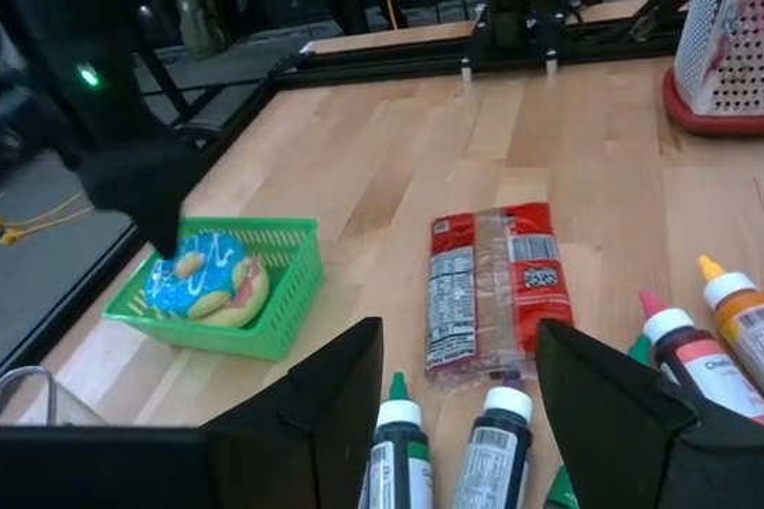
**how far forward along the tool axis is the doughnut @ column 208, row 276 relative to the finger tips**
around 230 millimeters

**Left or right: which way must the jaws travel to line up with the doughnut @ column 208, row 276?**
left

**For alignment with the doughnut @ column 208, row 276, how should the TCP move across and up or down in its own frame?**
171 millimeters left and 78 millimeters down

